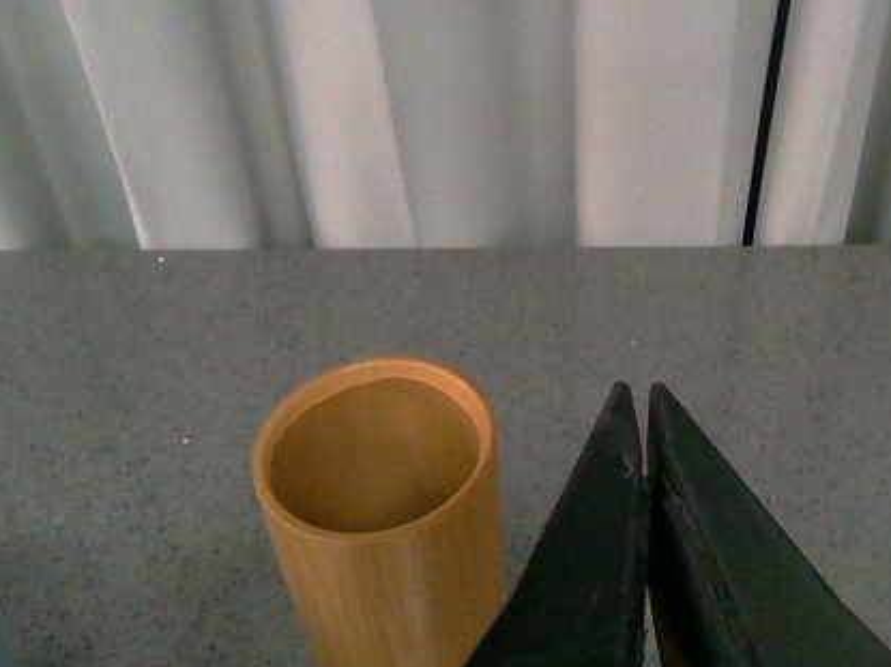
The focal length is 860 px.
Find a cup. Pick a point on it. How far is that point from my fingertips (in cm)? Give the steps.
Where the fingertips would meet: at (614, 406), depth ~ 10.0 cm
Cup: at (376, 460), depth ~ 33.2 cm
Forward = object depth - fingertip depth = 33.2 - 10.0 = 23.2 cm
Right of the fingertips ~ -7.4 cm
Down from the fingertips ~ 7.3 cm
Distance = sqrt(forward**2 + right**2 + down**2) = sqrt(23.2**2 + (-7.4)**2 + 7.3**2) = 25.4 cm
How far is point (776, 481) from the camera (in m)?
0.43
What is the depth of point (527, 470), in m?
0.44
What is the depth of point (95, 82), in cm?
52.8
